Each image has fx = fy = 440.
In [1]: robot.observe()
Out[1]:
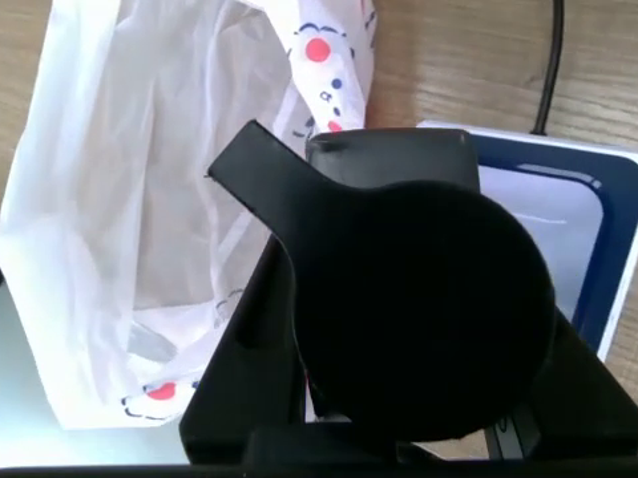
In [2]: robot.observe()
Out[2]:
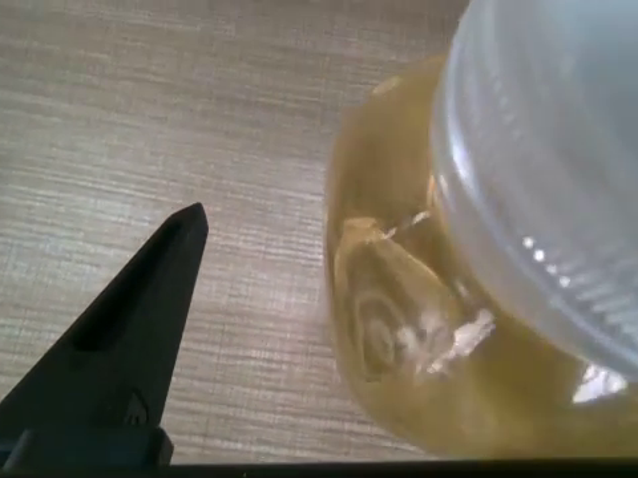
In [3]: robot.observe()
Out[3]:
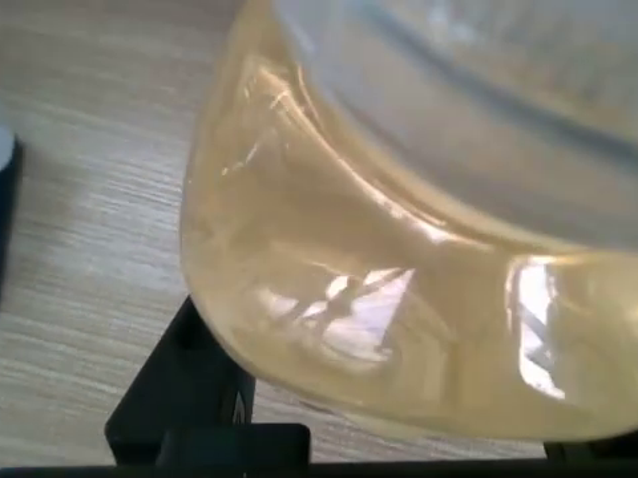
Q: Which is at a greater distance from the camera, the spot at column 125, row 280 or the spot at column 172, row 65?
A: the spot at column 172, row 65
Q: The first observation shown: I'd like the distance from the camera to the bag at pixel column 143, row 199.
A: about 33.5 centimetres
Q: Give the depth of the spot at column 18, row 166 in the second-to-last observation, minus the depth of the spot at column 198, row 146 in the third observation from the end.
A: -9.0 centimetres
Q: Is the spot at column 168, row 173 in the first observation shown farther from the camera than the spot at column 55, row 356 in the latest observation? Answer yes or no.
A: yes
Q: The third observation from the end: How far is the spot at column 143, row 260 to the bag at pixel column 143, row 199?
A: about 4.6 centimetres
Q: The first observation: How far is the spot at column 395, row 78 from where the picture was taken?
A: about 25.8 centimetres
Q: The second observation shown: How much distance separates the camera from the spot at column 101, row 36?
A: about 23.3 centimetres
